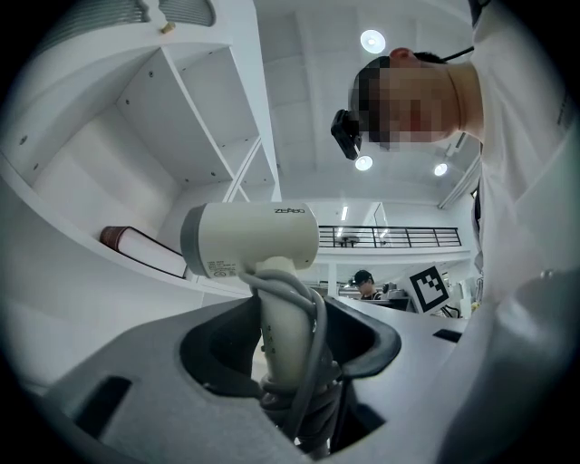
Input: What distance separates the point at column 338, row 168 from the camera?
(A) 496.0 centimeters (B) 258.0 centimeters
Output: A
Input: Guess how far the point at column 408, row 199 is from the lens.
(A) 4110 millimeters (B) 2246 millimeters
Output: A
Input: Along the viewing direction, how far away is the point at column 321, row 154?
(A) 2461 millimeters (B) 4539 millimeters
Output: B
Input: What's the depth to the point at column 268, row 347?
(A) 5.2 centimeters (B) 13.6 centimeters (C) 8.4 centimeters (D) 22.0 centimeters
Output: C
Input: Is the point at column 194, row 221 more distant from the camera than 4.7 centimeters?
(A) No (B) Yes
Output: B
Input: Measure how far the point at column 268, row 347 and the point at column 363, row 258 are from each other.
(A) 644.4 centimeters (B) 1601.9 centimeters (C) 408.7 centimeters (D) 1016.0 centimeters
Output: C
